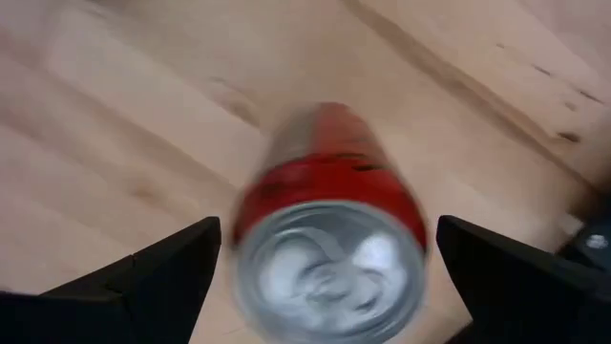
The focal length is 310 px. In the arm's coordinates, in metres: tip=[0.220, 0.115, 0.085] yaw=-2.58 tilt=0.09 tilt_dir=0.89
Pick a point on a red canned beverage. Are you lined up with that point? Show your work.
Red canned beverage: pixel (329, 192)
Where the gripper would land: (332, 225)
Gap right in the picture: about -0.002 m
Gap up in the picture: about 0.026 m
Picture right, in the arm's axes = (cos(yaw), sin(yaw)) = (cos(-2.58), sin(-2.58)) = (-0.846, -0.533)
Picture up, in the arm's axes = (-sin(yaw), cos(yaw)) = (0.533, -0.846)
Move = gap right * picture right + gap up * picture up = -0.002 * (-0.846, -0.533) + 0.026 * (0.533, -0.846) = (0.016, -0.021) m
New position = tip + move = (0.220, 0.115) + (0.016, -0.021) = (0.236, 0.094) m
Length of the move = sqrt(0.016^2 + (-0.021)^2) = 0.026 m
Lined up (within 0.02 m)? 0.026 >= 0.02, so no
